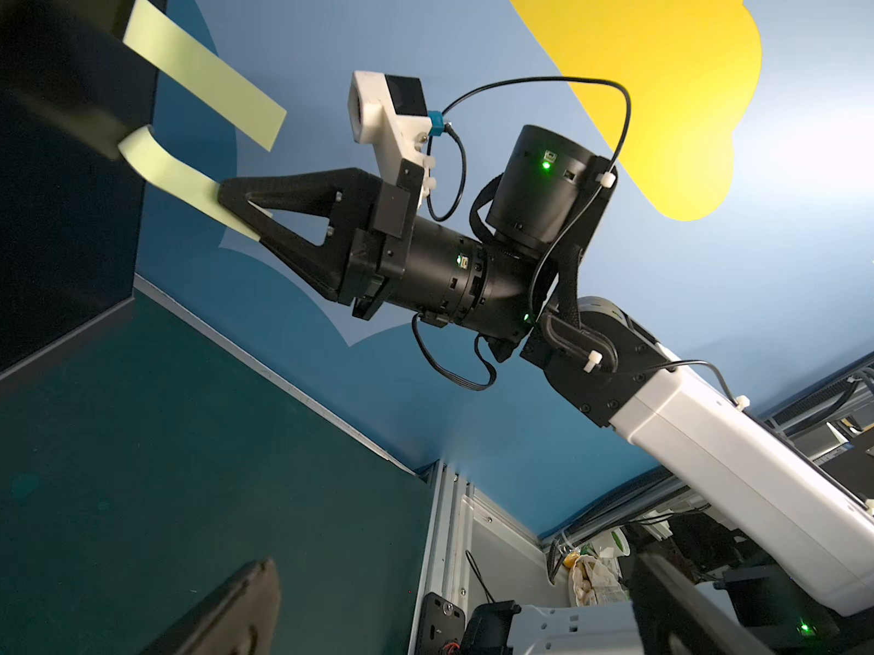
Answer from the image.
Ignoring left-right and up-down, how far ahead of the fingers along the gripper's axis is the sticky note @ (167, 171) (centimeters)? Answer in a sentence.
The forward distance from the fingertips along the gripper's axis to the sticky note @ (167, 171) is 14.3 cm.
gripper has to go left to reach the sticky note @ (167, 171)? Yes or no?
Yes
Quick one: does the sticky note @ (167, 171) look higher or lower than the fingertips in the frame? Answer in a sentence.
The sticky note @ (167, 171) is higher in the frame.
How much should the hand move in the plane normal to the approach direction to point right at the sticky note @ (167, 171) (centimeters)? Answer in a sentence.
Aligning the claw with the sticky note @ (167, 171) in gripper coordinates takes 14.6 cm left and 8.3 cm up.
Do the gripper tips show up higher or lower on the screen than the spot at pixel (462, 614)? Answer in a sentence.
In the photo, the gripper tips appear higher than the spot at pixel (462, 614).
